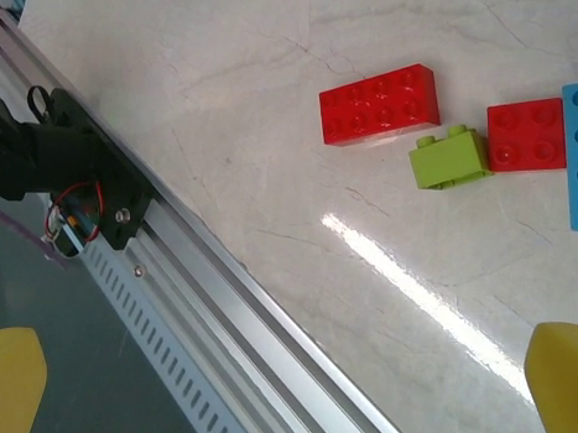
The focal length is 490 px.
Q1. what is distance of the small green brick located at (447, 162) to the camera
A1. About 22.8 cm.

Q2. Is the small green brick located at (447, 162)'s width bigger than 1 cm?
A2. Yes.

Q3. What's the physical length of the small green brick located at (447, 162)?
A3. 3.4 cm or so.

